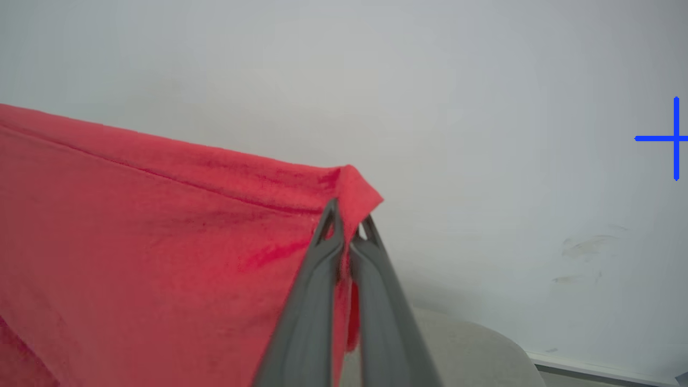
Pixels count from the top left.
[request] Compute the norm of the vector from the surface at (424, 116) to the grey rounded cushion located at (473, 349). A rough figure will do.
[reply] Looks like 36 cm.
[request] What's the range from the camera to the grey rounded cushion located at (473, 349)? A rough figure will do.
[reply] It's roughly 39 cm from the lens.
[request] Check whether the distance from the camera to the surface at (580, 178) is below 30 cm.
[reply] no
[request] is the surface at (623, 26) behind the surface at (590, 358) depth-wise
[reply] no
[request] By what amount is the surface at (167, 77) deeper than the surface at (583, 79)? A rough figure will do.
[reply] That's about 8 cm.
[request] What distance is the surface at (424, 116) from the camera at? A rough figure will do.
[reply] I'd estimate 39 cm.
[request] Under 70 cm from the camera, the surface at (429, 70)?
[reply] yes
